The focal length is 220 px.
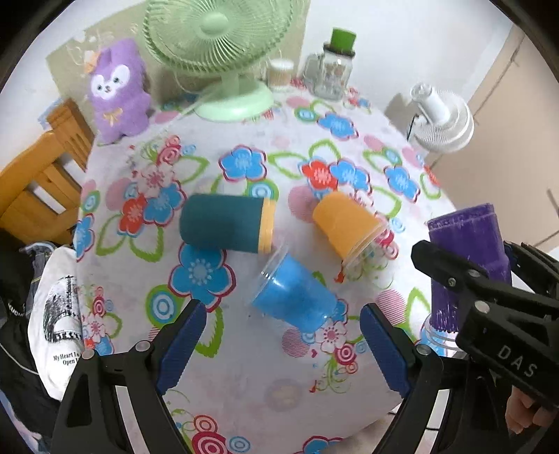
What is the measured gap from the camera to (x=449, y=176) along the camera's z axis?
1013 millimetres

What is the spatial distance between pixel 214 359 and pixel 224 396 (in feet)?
0.157

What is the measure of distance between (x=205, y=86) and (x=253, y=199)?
0.364 m

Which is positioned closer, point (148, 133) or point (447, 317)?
point (447, 317)

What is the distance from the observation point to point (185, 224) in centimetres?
22.2

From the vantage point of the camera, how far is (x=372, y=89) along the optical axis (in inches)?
22.21

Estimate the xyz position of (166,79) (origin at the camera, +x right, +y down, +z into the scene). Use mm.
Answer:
(-260, -371, 326)

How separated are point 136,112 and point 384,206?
0.491 meters

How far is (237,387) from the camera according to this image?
0.204 m

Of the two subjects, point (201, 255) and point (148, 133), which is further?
point (148, 133)

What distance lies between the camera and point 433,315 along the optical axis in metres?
0.108

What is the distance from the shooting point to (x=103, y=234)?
24.9 cm

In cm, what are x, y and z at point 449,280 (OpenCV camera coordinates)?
(8.4, 1.9, 8.2)

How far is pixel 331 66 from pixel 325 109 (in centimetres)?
10.8

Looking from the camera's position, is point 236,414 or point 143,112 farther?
point 143,112

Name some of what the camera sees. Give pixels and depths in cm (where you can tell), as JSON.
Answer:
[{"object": "wooden chair", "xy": [23, 214]}, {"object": "white fan", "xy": [444, 119], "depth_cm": 50.1}, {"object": "blue cup", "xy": [297, 297], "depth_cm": 19.2}, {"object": "purple plush toy", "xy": [117, 91]}, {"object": "green fan", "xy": [224, 52]}, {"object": "flowered tablecloth", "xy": [245, 377], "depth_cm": 21.0}]

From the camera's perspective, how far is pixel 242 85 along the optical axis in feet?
1.233

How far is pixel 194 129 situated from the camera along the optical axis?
1.121ft
